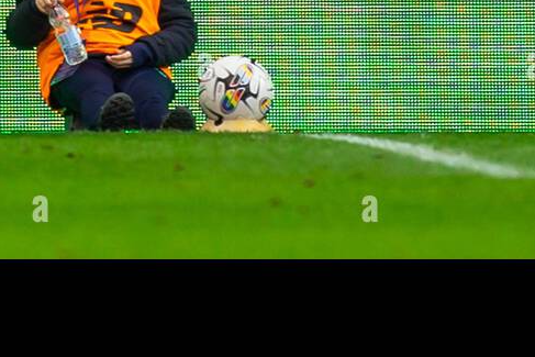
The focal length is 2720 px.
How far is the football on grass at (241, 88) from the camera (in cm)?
981.2
